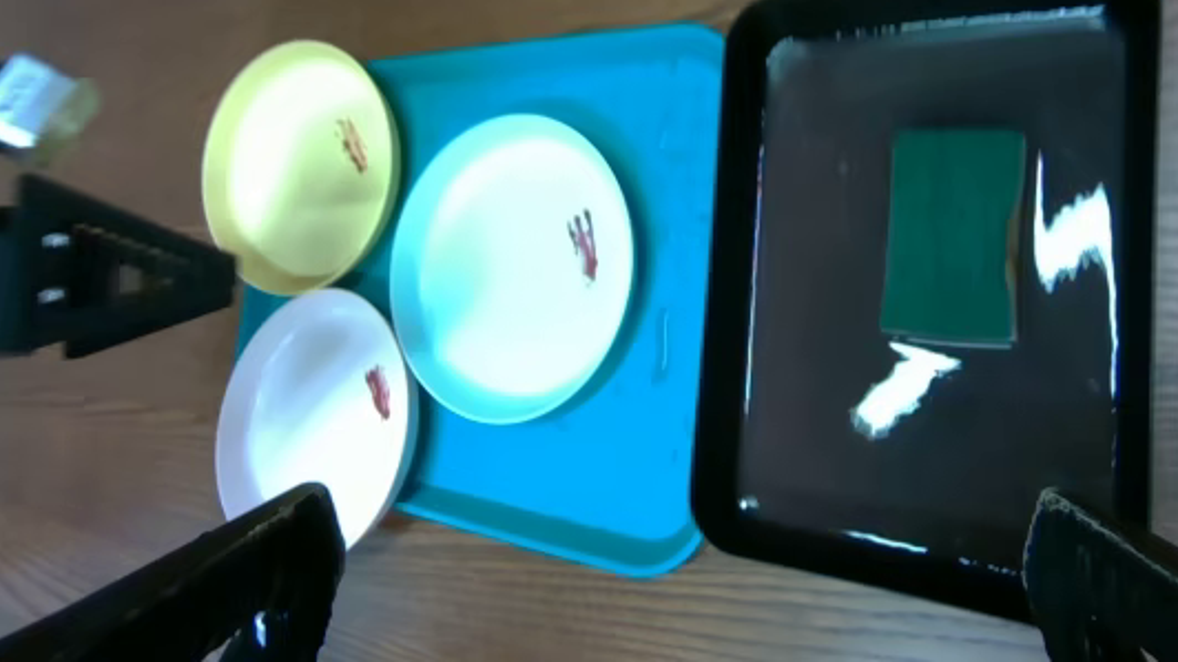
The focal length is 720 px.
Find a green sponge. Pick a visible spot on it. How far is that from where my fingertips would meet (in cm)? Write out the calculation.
Where the fingertips would meet: at (678, 524), depth ≈ 9.5 cm
Green sponge: at (959, 164), depth ≈ 31.0 cm
Ahead = object depth - fingertip depth = 31.0 - 9.5 = 21.5 cm
Right of the fingertips ≈ 12.1 cm
Down from the fingertips ≈ -7.6 cm
Distance = √(ahead² + right² + down²) = √(21.5² + 12.1² + (-7.6)²) = 25.8 cm
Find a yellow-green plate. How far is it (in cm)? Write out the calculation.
Pixel: (300, 145)
Opposite edges: (300, 40), (300, 293)
Apparent span = 293 - 40 = 253 px
Real span ≈ 18.6 cm
Depth = focal length · real span / apparent span = 720 · 18.6 / 253 = 52.9 cm
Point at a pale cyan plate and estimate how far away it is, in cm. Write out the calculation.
Pixel: (512, 251)
Opposite edges: (511, 116), (511, 421)
Apparent span = 421 - 116 = 305 px
Real span ≈ 18.9 cm
Depth = focal length · real span / apparent span = 720 · 18.9 / 305 = 44.6 cm
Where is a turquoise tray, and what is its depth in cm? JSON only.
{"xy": [565, 483], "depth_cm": 41.6}
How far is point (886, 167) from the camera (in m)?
0.353
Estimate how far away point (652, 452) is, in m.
0.393
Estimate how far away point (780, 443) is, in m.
0.359
